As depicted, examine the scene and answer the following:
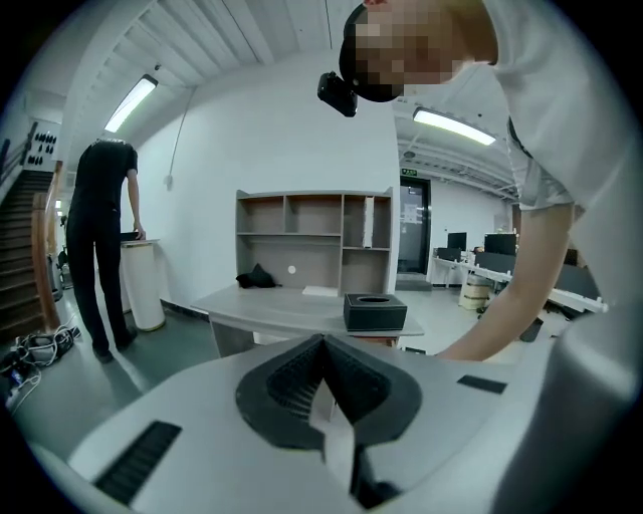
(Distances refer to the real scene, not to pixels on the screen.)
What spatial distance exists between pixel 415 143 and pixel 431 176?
1.572 m

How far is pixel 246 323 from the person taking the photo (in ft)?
1.730

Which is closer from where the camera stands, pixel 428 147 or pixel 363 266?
pixel 363 266

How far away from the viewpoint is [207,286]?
1.089 metres

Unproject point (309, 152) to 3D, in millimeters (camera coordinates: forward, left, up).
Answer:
(853, 69, 694)

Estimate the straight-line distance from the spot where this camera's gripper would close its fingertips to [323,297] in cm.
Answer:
70.3

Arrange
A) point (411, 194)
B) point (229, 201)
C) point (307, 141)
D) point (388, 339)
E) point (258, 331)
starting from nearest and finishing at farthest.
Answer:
point (388, 339) < point (258, 331) < point (307, 141) < point (229, 201) < point (411, 194)

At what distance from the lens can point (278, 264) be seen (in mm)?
959

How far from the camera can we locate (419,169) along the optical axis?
2.786 m

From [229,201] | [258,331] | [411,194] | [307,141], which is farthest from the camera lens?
[411,194]

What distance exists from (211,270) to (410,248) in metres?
3.982

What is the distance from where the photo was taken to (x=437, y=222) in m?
3.163

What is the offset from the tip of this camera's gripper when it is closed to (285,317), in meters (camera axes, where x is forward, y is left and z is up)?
(0.454, 0.144, -0.176)

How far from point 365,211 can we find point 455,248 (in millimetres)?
3121

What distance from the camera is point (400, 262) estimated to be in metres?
3.574

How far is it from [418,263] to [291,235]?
3777mm

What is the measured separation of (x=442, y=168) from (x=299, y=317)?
4.387 meters

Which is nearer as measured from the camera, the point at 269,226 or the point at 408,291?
the point at 269,226

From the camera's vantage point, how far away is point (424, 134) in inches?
68.97

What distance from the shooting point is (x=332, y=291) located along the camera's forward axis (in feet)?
2.847

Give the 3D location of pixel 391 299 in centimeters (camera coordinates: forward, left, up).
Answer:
(53.0, -26.7, -15.2)

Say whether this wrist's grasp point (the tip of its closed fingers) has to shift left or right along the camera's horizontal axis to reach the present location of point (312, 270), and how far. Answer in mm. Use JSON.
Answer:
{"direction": "left", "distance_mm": 56}

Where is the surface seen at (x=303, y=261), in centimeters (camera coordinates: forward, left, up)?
(93.8, 10.5, -1.3)

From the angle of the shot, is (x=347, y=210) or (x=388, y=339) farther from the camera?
(x=347, y=210)

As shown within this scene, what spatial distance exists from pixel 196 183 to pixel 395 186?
1523 mm

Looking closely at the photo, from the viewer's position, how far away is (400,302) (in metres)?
0.503

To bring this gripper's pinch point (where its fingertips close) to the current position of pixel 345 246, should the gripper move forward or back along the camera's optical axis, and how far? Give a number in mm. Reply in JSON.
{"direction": "forward", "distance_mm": 701}
